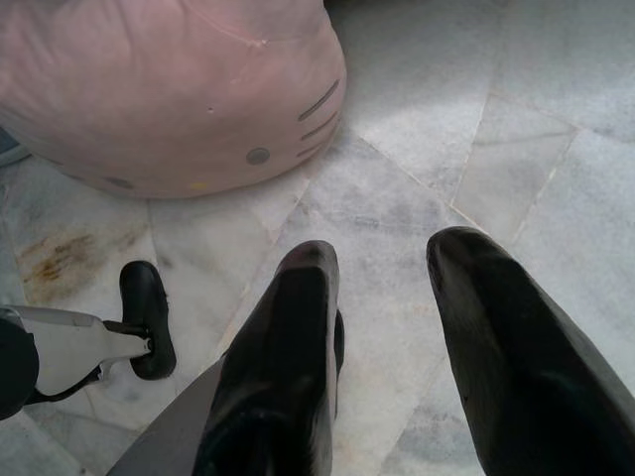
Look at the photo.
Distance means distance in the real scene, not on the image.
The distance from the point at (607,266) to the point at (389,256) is 12.7in.
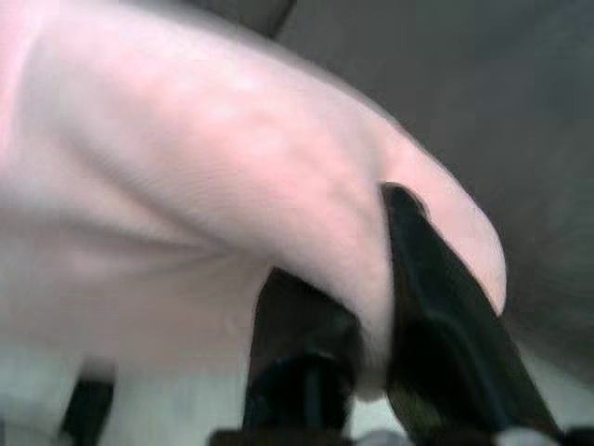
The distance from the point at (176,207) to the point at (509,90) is 12.6in.
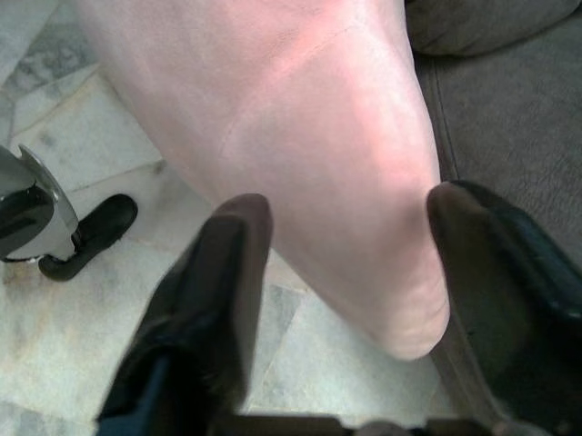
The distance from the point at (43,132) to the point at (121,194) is 8.6in.
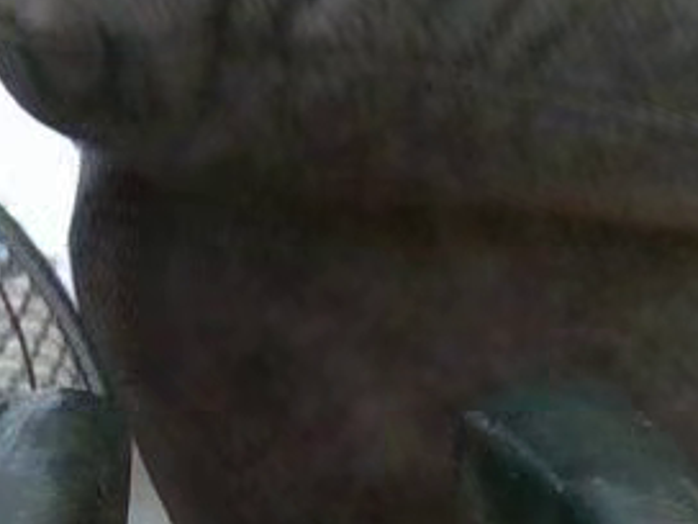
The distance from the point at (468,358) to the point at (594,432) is 8.7in.
